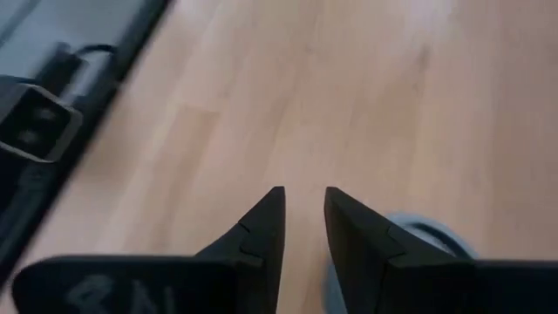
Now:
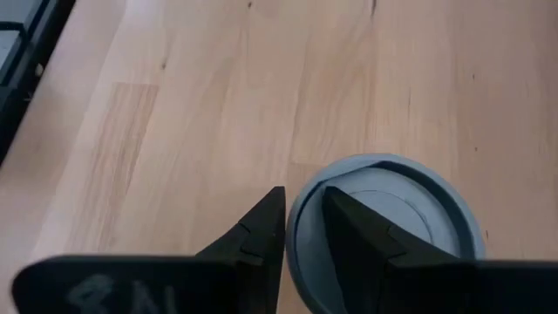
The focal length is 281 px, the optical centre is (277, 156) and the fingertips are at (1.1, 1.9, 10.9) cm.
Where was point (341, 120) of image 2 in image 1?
[380, 164]
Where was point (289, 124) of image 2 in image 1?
[333, 160]
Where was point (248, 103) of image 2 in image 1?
[297, 138]
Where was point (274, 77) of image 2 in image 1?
[323, 117]
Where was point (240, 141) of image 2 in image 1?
[286, 171]
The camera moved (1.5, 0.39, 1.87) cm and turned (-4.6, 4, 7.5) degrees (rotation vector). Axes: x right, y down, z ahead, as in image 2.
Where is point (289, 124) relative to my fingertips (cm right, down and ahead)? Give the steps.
In image 1: (333, 160)
Lens distortion: small
Corrected for the turn = (333, 160) rotated by (4.6, -4, -7.5) degrees = (312, 132)
Shift in x = 312 - 289 = 23 px
Pixels from centre = 312 - 277 = 35 px
Depth = (focal length * move right - pixels from centre * move ahead) / shift = (281 * 1.5 - 35 * 1.87) / 23 = (421.5 - 65.45) / 23 = 356.05 / 23 = 15.5 cm
Right of the camera = (x - centre x) * depth / focal length = (289 - 277) * 15.5 / 281 = 0.7 cm
Down from the camera = (y - centre y) * depth / focal length = (124 - 156) * 15.5 / 281 = -1.8 cm
Offset = (right, down, depth) - fingertips = (0.7, -1.8, 15.5) - (1.1, 1.9, 10.9) = (-0.4, -3.7, 4.6) cm
Between the fingers? no
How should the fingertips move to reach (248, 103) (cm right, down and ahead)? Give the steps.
In image 1: (297, 138)
Lens distortion: small
Corrected for the turn = (297, 138) rotated by (4.6, -4, -7.5) degrees = (273, 114)
Shift in x = 273 - 248 = 25 px
Pixels from centre = 273 - 277 = -4 px
Depth = (focal length * move right - pixels from centre * move ahead) / shift = (281 * 1.5 - (-4) * 1.87) / 25 = (421.5 - (-7.48)) / 25 = 428.98 / 25 = 17.2 cm
Right of the camera = (x - centre x) * depth / focal length = (248 - 277) * 17.2 / 281 = -1.8 cm
Down from the camera = (y - centre y) * depth / focal length = (103 - 156) * 17.2 / 281 = -3.2 cm
Offset = (right, down, depth) - fingertips = (-1.8, -3.2, 17.2) - (1.1, 1.9, 10.9) = (-2.9, -5.1, 6.3) cm
Between the fingers? no
